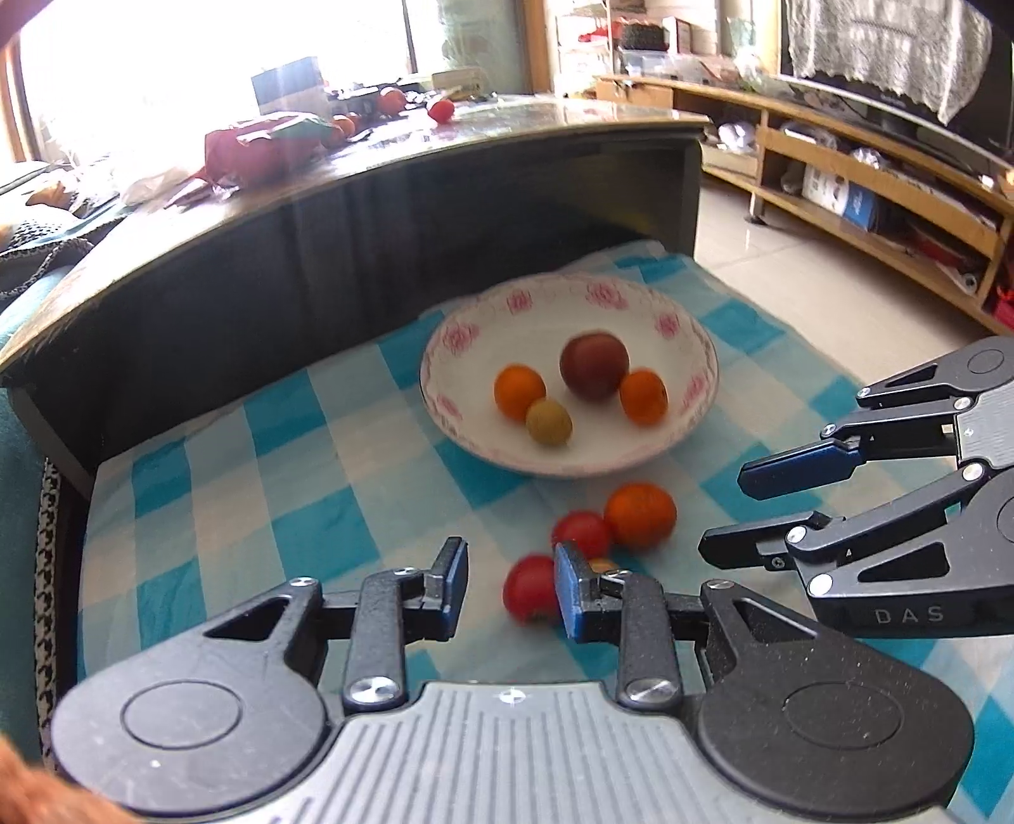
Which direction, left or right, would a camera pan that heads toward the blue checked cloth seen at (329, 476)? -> Left.
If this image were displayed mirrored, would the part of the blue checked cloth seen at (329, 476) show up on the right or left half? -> Right.
